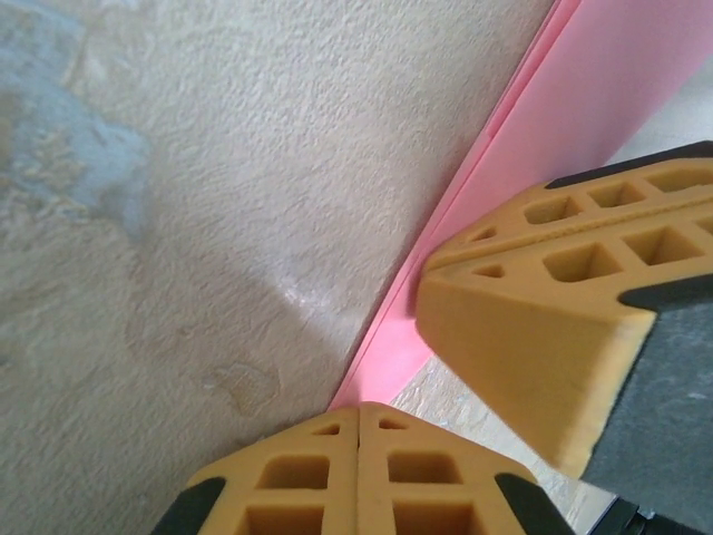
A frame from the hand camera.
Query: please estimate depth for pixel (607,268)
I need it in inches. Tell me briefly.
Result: Looking through the camera, pixel (607,268) is about 2.8 in away.
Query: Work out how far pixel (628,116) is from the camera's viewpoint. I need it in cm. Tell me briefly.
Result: From where the picture was taken, pixel (628,116) is about 12.8 cm away.
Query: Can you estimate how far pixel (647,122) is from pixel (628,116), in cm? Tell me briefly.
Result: The estimated distance from pixel (647,122) to pixel (628,116) is 1.7 cm.
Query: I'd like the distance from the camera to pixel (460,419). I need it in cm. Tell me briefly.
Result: From the viewpoint of this photo, pixel (460,419) is 12.6 cm away.
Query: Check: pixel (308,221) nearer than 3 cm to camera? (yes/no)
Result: No
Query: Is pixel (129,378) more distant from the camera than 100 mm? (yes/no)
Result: No
